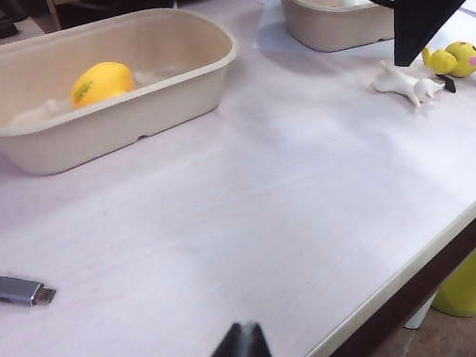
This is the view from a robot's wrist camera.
What distance is the yellow rubber duck near (101, 83) from the robot's fingertips?

25.4 cm

how far is the hand from the beige pulp paper box near (160, 100) at the finger tips

22.2 cm

